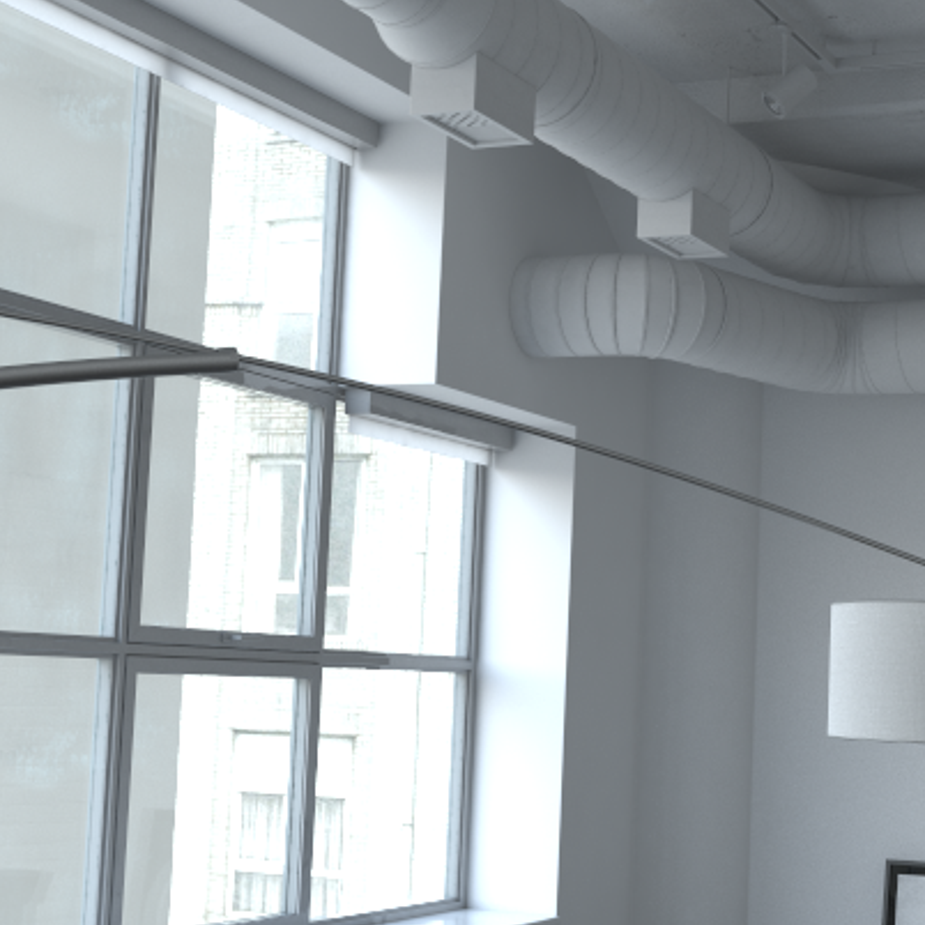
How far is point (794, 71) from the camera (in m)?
5.556
